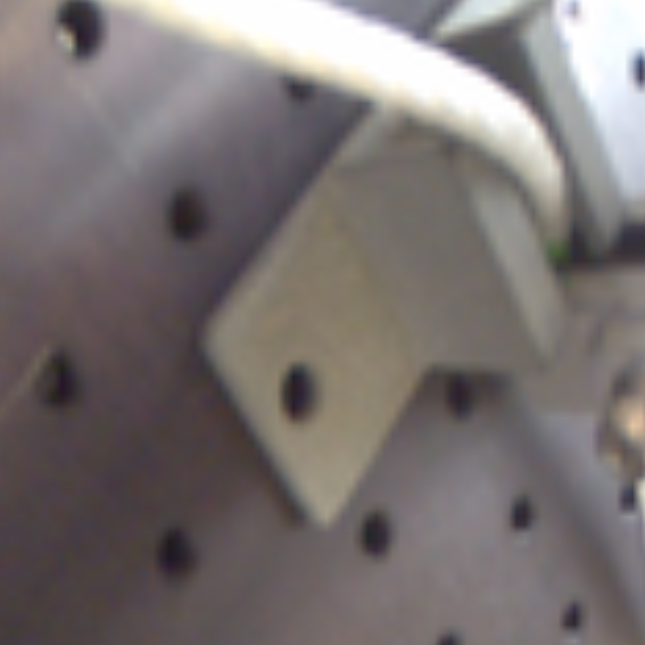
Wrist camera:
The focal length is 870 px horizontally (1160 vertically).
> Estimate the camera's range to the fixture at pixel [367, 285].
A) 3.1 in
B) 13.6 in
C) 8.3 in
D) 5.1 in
D) 5.1 in
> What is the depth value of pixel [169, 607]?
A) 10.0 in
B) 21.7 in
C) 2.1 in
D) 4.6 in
D) 4.6 in
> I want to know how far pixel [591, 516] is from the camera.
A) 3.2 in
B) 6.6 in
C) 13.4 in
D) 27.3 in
B) 6.6 in
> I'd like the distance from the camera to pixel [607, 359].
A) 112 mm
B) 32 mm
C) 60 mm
A) 112 mm
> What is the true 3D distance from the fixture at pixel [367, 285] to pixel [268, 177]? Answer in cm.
1.9 cm
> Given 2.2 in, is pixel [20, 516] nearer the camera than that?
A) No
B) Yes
A) No
